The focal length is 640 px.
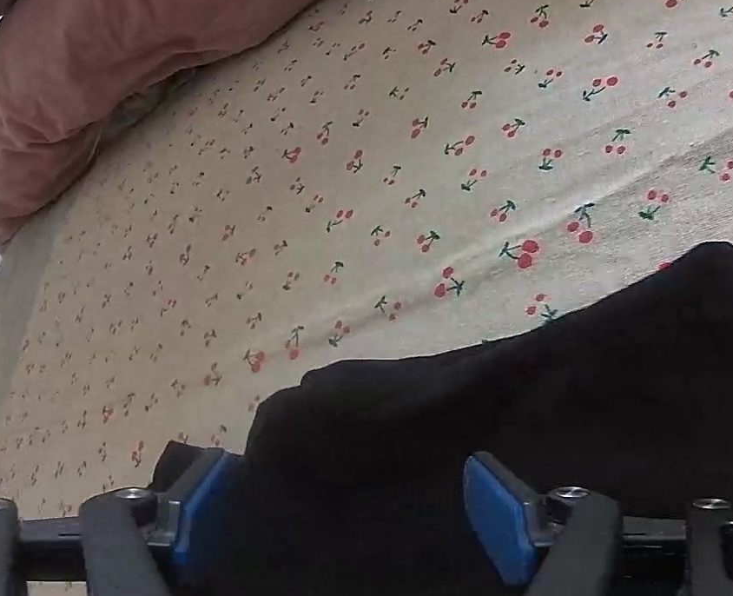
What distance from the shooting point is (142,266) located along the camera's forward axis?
51.5 cm

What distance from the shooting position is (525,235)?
0.267 meters

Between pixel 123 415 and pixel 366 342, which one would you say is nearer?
pixel 366 342

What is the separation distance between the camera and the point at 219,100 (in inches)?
22.95

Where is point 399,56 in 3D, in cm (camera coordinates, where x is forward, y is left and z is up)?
(41.2, -2.2, 15.9)

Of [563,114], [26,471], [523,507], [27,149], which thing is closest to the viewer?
[523,507]

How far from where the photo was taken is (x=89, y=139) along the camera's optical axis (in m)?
0.729

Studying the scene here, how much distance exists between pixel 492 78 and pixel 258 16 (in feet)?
1.005

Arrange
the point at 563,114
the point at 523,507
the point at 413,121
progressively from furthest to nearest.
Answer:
the point at 413,121 → the point at 563,114 → the point at 523,507

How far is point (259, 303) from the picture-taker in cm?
37.6

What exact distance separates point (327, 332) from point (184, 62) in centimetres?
42.9

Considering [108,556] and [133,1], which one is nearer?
[108,556]

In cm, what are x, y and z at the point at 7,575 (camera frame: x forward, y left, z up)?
(6.7, 4.4, -3.4)

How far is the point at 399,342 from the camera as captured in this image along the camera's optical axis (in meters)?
0.282

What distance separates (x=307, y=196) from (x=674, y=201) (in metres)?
0.236

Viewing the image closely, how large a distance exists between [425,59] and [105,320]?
32.9cm

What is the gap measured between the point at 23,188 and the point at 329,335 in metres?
0.649

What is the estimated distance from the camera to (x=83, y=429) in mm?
453

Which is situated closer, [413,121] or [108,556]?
[108,556]

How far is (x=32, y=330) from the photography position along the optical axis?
0.630 metres

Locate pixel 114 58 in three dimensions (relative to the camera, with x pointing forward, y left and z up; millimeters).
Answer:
(613, 259, 249)

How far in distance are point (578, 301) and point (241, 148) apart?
0.338 m

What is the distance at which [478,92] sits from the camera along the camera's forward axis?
0.341 meters
